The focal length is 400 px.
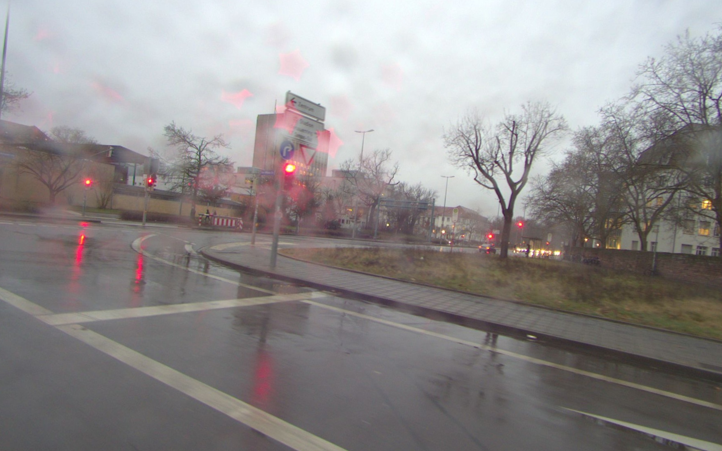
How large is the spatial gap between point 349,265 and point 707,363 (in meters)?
9.86

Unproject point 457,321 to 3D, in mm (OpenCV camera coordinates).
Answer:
(2016, 1932, 8366)

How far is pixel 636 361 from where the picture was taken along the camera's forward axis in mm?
6736

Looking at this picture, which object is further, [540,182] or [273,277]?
[540,182]

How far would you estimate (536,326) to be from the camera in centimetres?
818

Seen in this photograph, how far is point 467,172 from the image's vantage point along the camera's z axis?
2782 cm

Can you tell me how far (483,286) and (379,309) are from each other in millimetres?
4950

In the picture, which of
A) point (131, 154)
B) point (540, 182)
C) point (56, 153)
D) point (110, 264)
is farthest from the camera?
point (131, 154)

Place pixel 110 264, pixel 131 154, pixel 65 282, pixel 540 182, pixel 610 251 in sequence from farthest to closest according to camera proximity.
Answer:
pixel 131 154, pixel 540 182, pixel 610 251, pixel 110 264, pixel 65 282

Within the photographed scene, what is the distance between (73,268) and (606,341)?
11.0 metres

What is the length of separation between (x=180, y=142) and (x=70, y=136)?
1457 centimetres

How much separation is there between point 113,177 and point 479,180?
132ft

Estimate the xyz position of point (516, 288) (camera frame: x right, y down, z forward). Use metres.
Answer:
(4.71, 1.82, 12.13)

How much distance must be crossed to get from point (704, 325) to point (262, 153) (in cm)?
1243

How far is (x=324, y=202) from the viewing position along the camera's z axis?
1321 centimetres

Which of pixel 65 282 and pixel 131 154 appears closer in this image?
pixel 65 282

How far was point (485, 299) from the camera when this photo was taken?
10.8 metres

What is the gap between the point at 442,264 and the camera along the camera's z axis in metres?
15.9

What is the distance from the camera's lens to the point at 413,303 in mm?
9306

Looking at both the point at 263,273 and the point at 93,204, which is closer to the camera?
the point at 263,273

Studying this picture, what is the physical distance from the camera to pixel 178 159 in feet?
175

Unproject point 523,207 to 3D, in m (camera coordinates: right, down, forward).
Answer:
(26.03, -2.81, 64.50)

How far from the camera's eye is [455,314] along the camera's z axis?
851 cm
